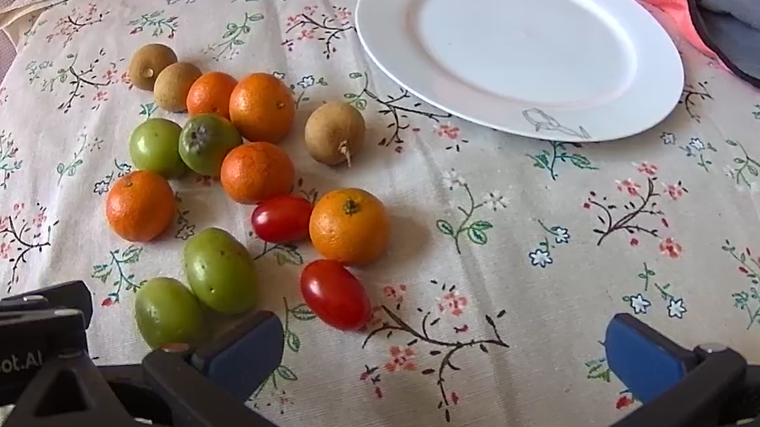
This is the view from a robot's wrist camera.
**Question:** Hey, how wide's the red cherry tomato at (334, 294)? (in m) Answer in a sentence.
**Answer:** The breadth of the red cherry tomato at (334, 294) is about 0.021 m.

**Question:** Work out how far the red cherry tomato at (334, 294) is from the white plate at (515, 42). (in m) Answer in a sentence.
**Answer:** The vector from the red cherry tomato at (334, 294) to the white plate at (515, 42) has a length of 0.194 m.

